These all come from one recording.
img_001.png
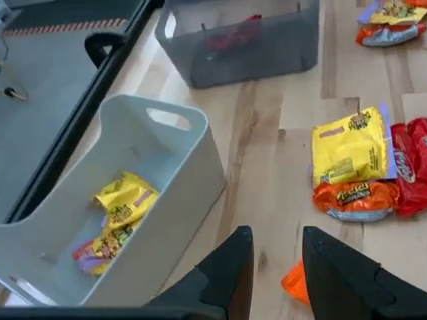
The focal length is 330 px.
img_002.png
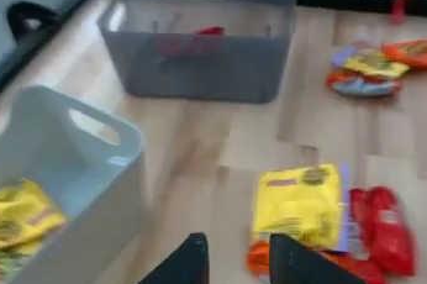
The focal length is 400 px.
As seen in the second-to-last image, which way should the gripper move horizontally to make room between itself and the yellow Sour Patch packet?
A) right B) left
B

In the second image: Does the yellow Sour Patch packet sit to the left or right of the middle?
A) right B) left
A

